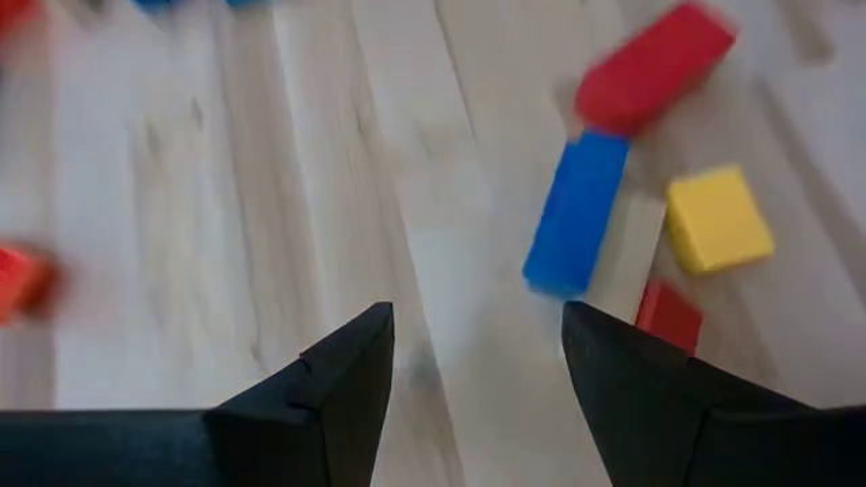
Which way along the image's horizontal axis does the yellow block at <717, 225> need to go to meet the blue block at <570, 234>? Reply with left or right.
Left.
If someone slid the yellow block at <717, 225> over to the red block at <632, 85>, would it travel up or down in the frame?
Up.
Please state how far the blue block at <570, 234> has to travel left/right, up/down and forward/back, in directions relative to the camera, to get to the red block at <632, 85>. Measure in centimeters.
Right: 3.0 cm; up: 6.2 cm; forward: 1.4 cm.
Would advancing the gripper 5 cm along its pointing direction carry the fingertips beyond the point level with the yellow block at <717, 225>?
No.
